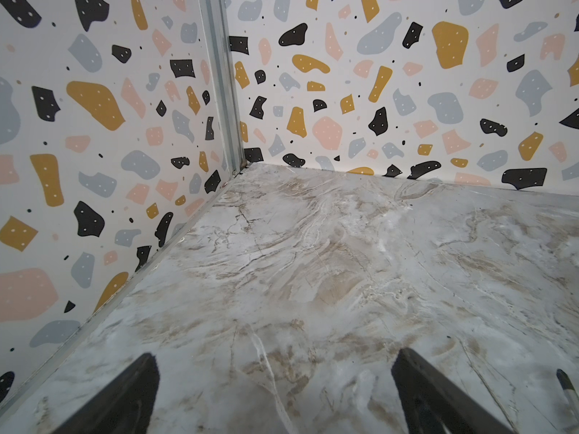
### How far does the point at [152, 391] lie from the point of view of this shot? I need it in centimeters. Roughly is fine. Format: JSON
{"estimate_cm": 9}

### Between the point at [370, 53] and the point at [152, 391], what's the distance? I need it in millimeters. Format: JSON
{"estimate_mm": 474}

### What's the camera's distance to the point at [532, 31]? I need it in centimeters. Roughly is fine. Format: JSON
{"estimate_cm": 36}

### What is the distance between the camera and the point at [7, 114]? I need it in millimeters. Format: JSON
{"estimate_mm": 191}

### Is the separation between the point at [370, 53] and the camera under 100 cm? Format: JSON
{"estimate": true}

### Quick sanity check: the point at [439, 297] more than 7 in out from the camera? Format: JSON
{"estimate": true}

